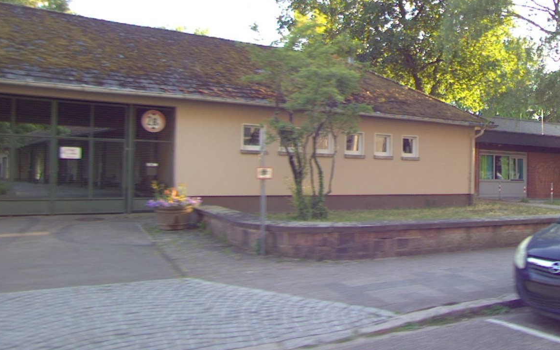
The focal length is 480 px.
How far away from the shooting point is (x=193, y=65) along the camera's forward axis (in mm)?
15651

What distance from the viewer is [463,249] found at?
27.2 feet

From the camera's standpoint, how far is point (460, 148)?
1846cm

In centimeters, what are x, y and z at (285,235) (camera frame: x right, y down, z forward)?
(10, 95, 795)

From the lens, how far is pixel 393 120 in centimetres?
1715

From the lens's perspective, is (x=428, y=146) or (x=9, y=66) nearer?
(x=9, y=66)

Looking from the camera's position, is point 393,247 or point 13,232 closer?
point 393,247

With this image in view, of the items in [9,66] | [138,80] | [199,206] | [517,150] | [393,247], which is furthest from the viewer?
[517,150]

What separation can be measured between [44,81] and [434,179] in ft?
42.5

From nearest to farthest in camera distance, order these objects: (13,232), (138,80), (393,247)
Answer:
(393,247) < (13,232) < (138,80)

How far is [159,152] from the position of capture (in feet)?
54.3

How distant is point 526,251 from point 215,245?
17.5ft

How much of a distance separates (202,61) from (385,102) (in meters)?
6.41

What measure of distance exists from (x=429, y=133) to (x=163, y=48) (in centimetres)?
992

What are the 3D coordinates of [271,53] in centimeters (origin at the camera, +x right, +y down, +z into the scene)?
(-17, -284, 1171)

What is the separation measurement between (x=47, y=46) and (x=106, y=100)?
272 cm

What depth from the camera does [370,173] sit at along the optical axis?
661 inches

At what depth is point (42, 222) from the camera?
11.3 m

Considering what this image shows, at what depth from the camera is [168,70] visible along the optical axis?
585 inches

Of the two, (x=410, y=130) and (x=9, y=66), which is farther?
(x=410, y=130)

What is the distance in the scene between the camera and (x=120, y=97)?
1373cm

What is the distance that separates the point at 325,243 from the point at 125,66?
30.1ft

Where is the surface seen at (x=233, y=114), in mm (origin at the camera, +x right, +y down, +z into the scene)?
(-1362, -1762, 14887)
